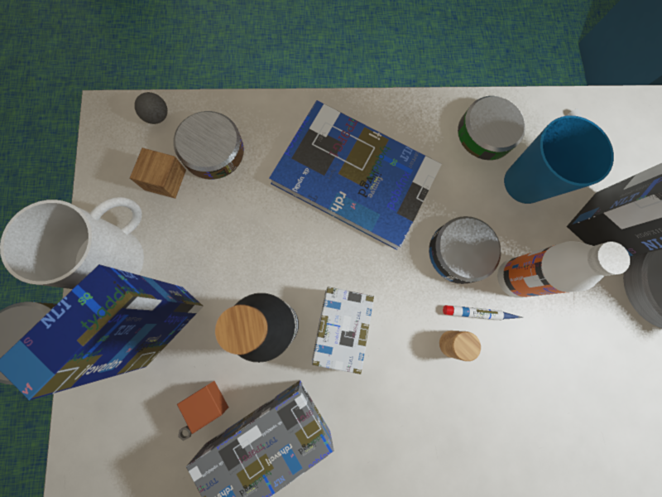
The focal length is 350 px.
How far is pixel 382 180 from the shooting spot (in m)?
0.471

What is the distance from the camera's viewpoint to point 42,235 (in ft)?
1.255

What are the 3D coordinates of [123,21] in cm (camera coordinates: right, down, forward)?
(-84.7, -92.8, 144.1)

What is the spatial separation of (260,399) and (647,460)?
0.487 meters

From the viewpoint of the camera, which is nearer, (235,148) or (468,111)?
(235,148)

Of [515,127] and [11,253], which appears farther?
[515,127]

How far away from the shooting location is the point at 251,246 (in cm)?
46.3

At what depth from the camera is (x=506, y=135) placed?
1.573 ft

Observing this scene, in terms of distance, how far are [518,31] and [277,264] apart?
1.711 meters

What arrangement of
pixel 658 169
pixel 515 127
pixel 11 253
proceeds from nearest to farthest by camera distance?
pixel 11 253 < pixel 658 169 < pixel 515 127

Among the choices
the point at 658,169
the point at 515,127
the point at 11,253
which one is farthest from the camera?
the point at 515,127

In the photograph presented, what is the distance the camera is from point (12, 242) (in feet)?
1.141

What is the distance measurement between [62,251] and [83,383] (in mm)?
191

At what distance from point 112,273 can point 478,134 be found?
0.456 m

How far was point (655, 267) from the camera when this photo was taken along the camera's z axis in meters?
0.454

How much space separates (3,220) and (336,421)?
146.3 cm

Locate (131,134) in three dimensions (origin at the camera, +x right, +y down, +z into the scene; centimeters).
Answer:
(-27.4, -15.6, 48.4)

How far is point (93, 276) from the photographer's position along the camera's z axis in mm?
266

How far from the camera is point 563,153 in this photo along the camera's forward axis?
1.524 ft

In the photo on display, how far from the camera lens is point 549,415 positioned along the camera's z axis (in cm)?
44.3

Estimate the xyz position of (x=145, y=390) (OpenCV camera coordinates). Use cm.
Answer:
(-22.2, 16.9, 42.1)

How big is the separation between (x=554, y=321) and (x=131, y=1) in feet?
6.141
